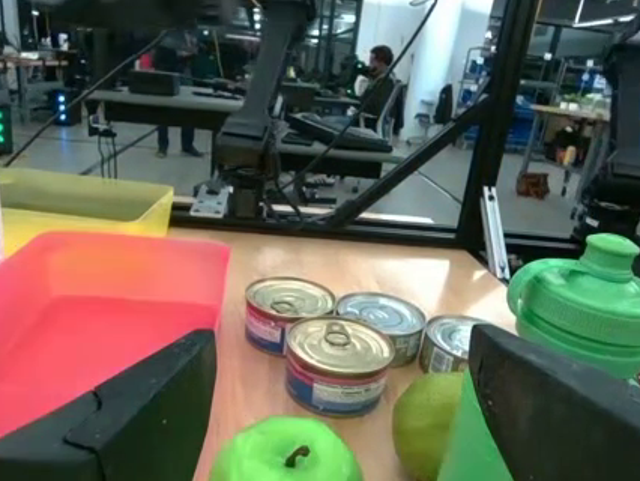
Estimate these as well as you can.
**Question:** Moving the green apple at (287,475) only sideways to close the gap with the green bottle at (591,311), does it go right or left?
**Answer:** Right

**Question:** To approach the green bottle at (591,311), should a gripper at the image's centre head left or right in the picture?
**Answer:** Right

